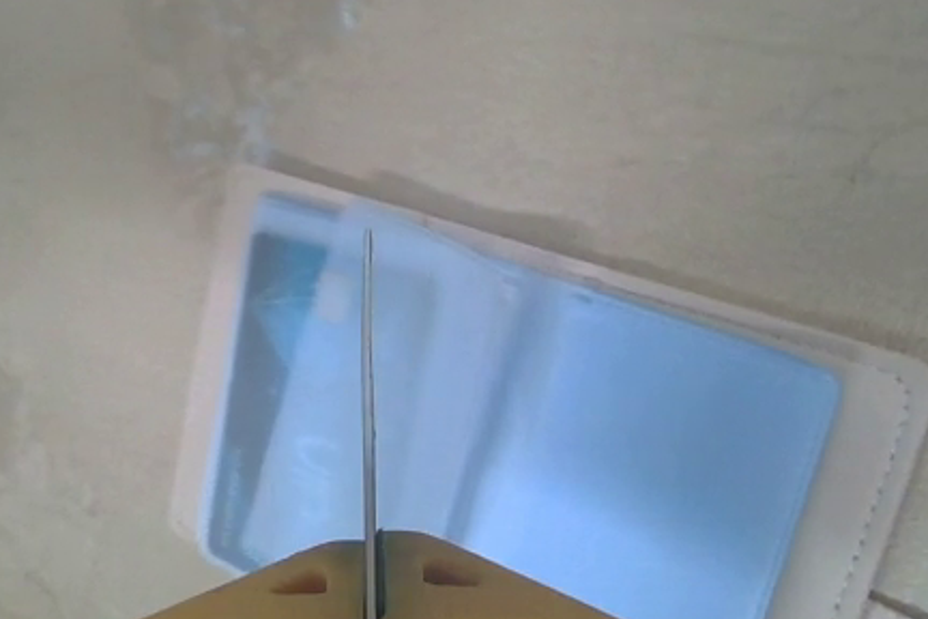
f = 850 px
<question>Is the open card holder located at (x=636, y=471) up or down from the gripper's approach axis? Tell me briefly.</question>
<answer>It's down in the gripper's frame.</answer>
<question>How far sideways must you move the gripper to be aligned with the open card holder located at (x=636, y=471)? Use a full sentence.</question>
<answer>The lateral shift required before the jaws line up with the open card holder located at (x=636, y=471) is 4.9 cm right.</answer>
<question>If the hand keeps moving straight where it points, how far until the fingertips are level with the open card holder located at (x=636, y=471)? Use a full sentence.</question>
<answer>The along-axis distance from the fingertips to the open card holder located at (x=636, y=471) works out to 5.9 cm.</answer>
